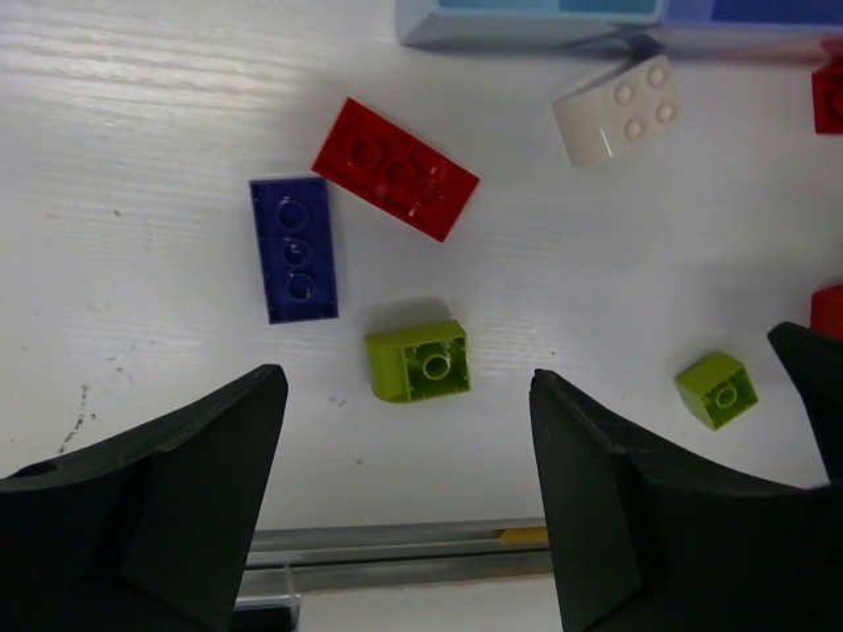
Starting at the middle of the photo, does the path to the purple-blue lego located at column 291, row 207 head away from or towards the left border? -> Towards.
If you cut the picture in two and binned the half with the purple-blue lego located at column 291, row 207, which half, right or left, did you bin? -> Left.
